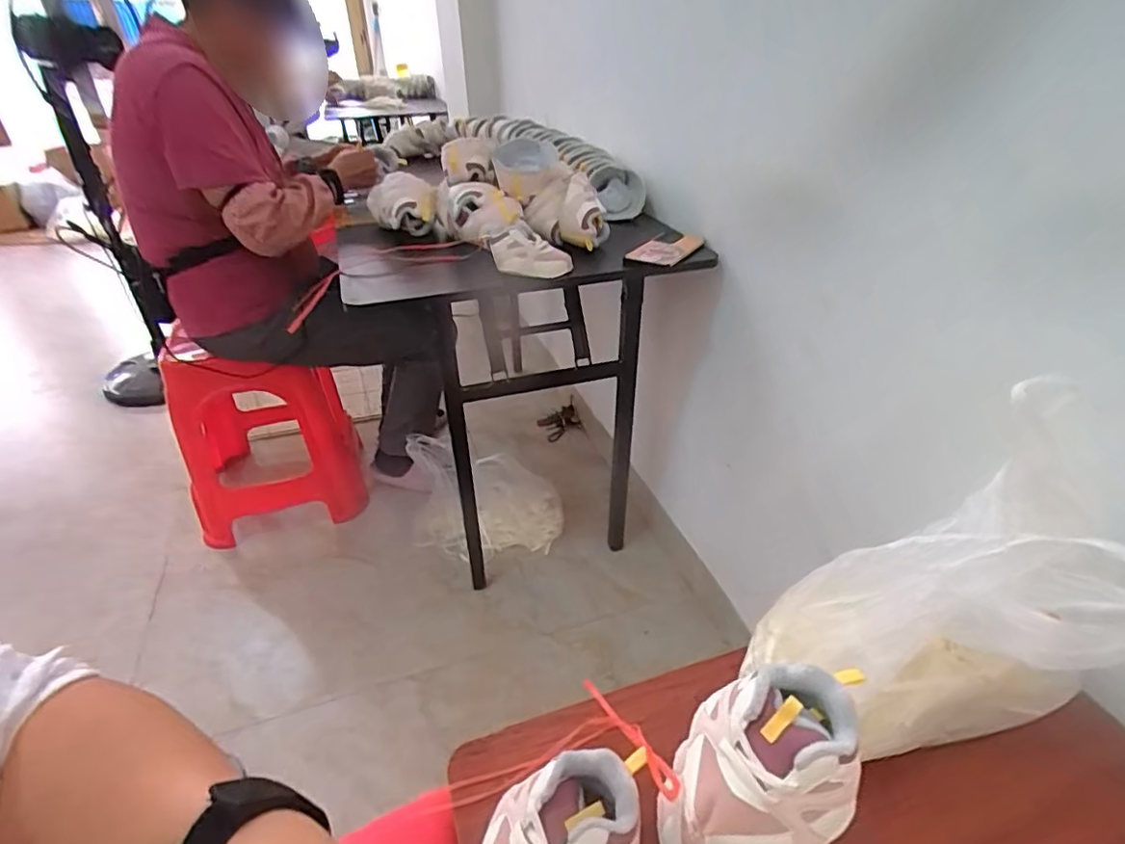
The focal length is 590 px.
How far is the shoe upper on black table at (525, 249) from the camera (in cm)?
91.9
